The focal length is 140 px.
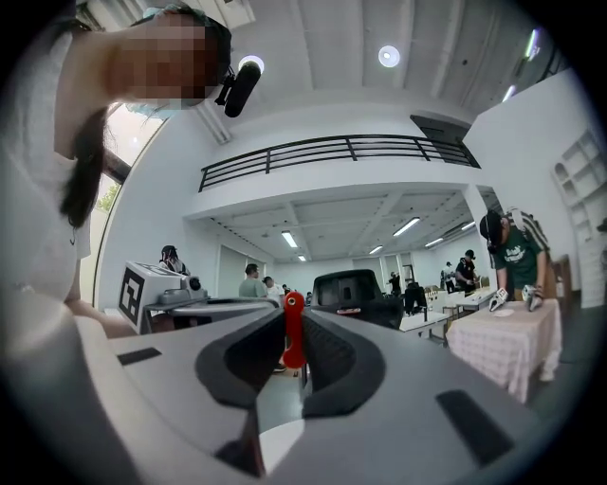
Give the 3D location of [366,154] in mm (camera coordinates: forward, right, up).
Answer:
(2190, 1233, 1566)

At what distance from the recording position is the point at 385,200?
244.5 cm

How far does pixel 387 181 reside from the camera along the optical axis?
5.800ft

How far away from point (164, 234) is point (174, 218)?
0.358 m

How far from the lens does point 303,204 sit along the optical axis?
269.6 centimetres

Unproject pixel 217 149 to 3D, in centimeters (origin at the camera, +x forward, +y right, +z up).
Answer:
(298.1, -203.3, 236.2)

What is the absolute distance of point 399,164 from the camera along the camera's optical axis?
1800 millimetres

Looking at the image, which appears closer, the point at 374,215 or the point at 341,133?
the point at 341,133

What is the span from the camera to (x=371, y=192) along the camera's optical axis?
238.3 cm

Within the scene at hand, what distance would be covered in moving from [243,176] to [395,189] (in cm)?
272.3

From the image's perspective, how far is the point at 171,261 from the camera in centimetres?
120.7

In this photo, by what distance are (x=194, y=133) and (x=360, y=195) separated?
3.848 m

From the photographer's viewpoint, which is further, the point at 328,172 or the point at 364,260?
the point at 364,260

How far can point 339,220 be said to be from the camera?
125.80 inches

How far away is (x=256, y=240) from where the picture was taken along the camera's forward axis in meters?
4.146

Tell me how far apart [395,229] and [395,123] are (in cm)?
282.4

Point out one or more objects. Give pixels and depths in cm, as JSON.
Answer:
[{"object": "utility knife", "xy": [294, 332], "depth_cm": 9.9}]

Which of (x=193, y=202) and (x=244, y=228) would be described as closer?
(x=193, y=202)
